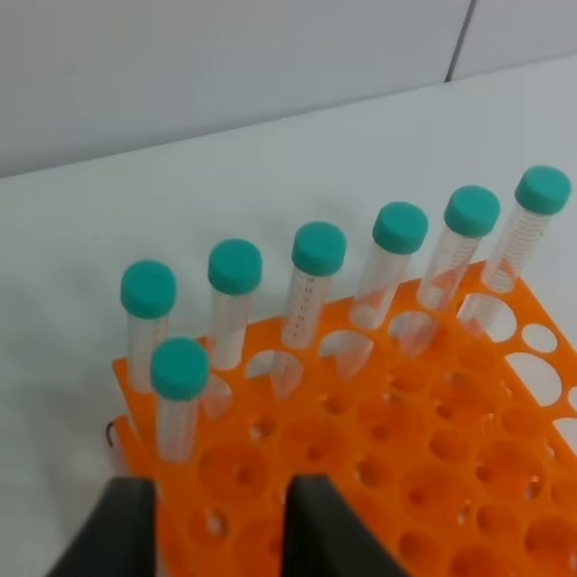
Horizontal centring requires the teal cap at (542, 191) to move toward the left.
Toward the teal cap at (542, 191), the test tube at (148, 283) must move in the image in this vertical direction: up.
The side of the image the test tube must move toward to reach the teal cap at (542, 191) is the right.
